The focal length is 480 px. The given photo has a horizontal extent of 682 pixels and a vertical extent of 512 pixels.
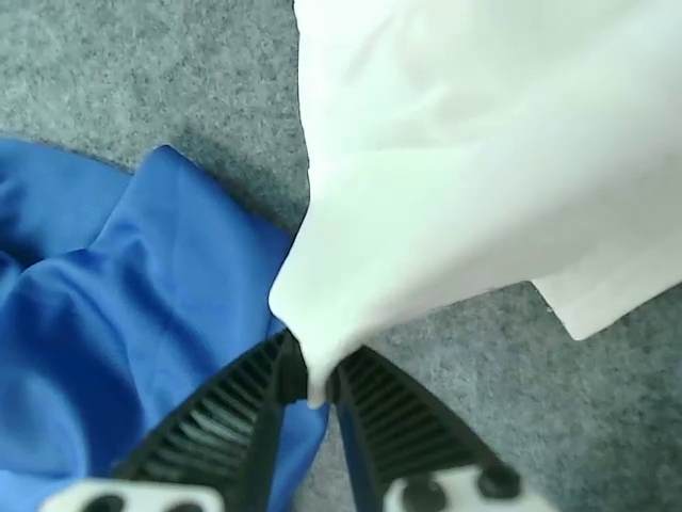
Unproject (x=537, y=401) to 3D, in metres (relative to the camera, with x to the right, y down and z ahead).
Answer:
(0.078, 0.057, 0.189)

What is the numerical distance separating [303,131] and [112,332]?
103 mm

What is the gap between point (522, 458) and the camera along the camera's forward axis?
194 millimetres

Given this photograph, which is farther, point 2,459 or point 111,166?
point 111,166

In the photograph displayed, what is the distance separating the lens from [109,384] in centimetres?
17.4

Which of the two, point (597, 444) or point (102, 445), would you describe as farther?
point (597, 444)

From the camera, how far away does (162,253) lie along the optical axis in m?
0.177

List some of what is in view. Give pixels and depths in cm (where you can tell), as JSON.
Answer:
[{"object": "smooth blue shirt", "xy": [106, 310], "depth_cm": 17.9}, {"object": "white shirt", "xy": [459, 161]}]

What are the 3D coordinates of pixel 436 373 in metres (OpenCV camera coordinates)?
(0.039, 0.047, 0.194)

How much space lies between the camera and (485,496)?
7.3cm

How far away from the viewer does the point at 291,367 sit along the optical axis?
0.390ft

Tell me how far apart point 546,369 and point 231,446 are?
0.141 metres

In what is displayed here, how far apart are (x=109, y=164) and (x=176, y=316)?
2.88 inches

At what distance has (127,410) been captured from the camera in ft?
0.565

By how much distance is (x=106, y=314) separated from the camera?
179 mm

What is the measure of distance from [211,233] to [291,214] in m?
0.036

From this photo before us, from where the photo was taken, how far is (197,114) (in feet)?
0.623

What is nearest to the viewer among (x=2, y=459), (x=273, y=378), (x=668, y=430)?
(x=273, y=378)
